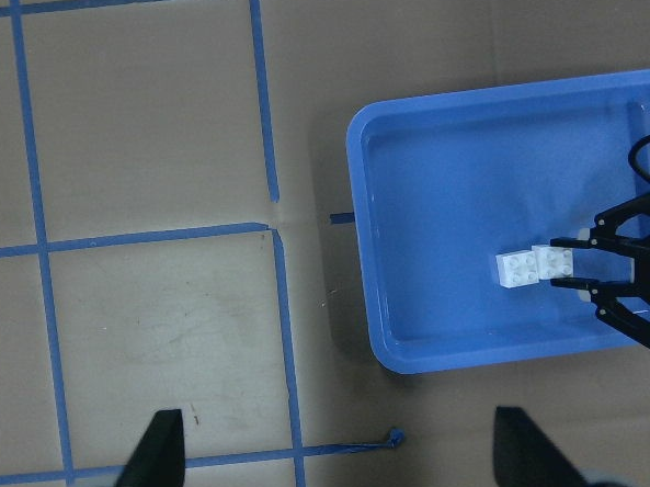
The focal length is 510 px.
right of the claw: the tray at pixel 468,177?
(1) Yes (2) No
1
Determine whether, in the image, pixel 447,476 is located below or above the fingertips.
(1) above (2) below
2
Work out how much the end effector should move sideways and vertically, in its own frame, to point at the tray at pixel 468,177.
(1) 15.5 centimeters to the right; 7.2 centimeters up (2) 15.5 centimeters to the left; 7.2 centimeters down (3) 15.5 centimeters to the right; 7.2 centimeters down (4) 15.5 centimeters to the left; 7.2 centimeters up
1
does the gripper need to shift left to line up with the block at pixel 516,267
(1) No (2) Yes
1
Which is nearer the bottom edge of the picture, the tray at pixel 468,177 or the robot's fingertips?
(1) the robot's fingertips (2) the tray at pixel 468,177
1
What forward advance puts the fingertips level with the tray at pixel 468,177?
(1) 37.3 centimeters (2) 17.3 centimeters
1
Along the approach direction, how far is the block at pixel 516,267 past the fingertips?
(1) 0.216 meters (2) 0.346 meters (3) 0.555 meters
2
